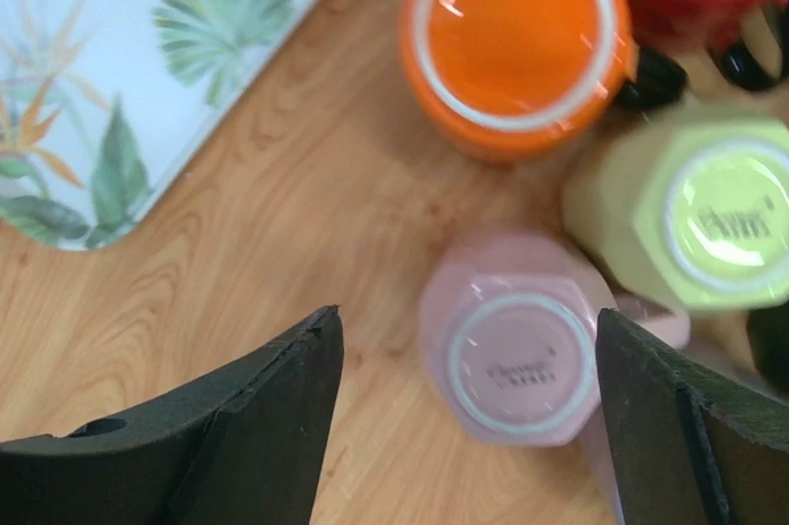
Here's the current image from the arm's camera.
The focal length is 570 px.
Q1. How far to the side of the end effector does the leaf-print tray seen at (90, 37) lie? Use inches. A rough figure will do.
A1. left by 7 in

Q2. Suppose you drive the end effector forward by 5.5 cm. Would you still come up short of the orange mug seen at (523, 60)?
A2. yes

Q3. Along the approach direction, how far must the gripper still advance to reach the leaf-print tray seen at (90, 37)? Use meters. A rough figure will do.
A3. around 0.18 m

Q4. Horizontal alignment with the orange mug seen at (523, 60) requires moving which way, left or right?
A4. right

